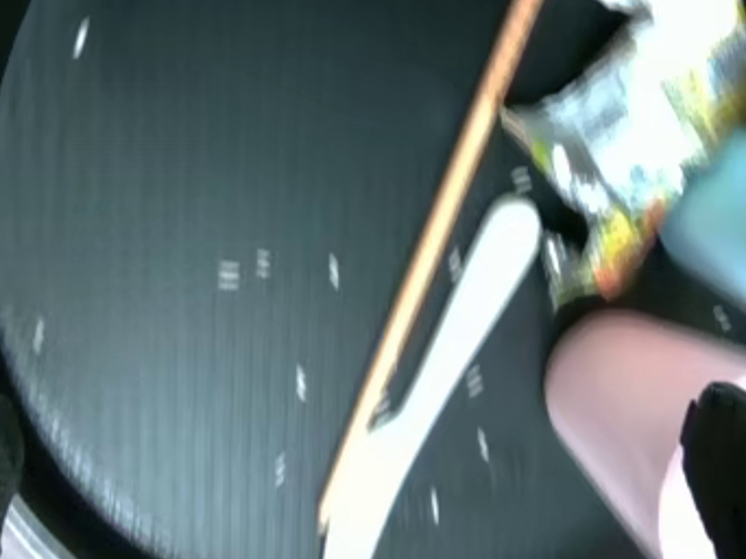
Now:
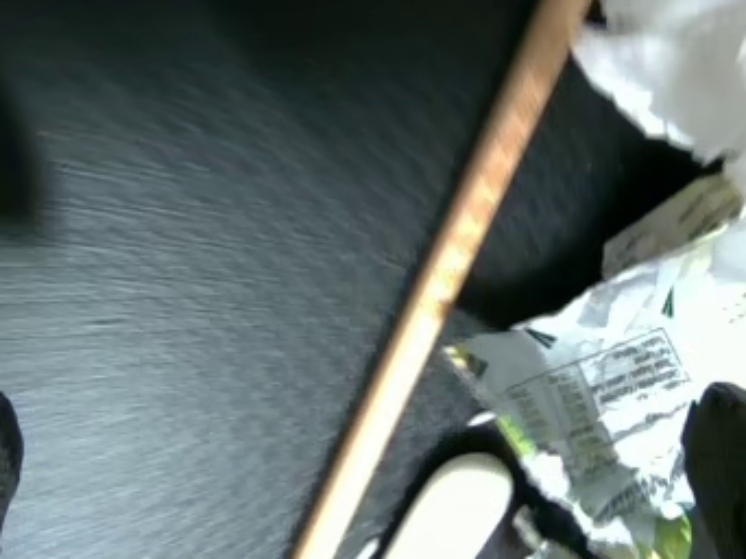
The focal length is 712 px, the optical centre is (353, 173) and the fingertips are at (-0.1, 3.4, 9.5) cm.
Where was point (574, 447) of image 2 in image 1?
[574, 162]
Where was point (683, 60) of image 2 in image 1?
out of view
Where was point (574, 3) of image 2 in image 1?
out of view
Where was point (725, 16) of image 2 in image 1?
out of view
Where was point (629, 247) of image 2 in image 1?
[599, 67]
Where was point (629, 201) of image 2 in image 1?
[595, 45]
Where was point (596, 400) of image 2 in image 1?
[585, 139]
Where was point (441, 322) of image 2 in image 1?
[498, 103]
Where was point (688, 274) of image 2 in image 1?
[628, 66]
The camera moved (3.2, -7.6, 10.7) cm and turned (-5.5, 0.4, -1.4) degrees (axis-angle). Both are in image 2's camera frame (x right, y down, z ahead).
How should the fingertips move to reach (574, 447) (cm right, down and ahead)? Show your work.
In image 1: (574, 162)
Lens distortion: small
With the camera's turn undone = (574, 162) rotated by (5.5, -0.4, 1.4) degrees = (571, 99)
Shift in y = 99 - 447 = -348 px
Pixels from centre = 99 - 173 = -74 px
Depth = (focal length · move down - pixels from centre · move ahead) / shift = (712 · (-7.6) - (-74) · 10.7) / (-348) = (-5411.2 - (-791.8)) / (-348) = -4619.4 / (-348) = 13.3 cm
Right of the camera = (x - centre x) · depth / focal length = (574 - 353) · 13.3 / 712 = 4.1 cm
Down from the camera = (y - centre y) · depth / focal length = (447 - 173) · 13.3 / 712 = 5.1 cm
Offset = (right, down, depth) - fingertips = (4.1, 5.1, 13.3) - (-0.1, 3.4, 9.5) = (4.2, 1.7, 3.8) cm
If I closed now, would that point be between the fingertips? no
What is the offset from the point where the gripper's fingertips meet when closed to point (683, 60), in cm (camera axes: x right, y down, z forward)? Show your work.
In image 1: out of view, so can't triangulate
Depth ≈ 11.6 cm
Right of the camera = (x - centre x) · depth / focal length = (683 - 353) · 11.6 / 712 = 5.4 cm
Down from the camera = (y - centre y) · depth / focal length = (60 - 173) · 11.6 / 712 = -1.8 cm
Offset = (right, down, depth) - fingertips = (5.4, -1.8, 11.6) - (-0.1, 3.4, 9.5) = (5.5, -5.2, 2.1) cm
If I closed now, would that point be between the fingertips? no
